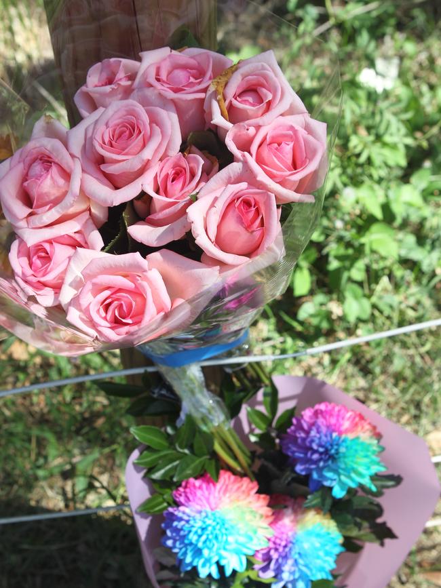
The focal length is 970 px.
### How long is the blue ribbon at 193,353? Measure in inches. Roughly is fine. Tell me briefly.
Somewhere around 3 in.

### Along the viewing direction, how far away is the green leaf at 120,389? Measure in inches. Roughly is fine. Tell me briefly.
I'd say 37 in.

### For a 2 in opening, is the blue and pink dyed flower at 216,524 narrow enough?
No.

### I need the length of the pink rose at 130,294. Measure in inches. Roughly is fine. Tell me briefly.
Best guess, 4 in.

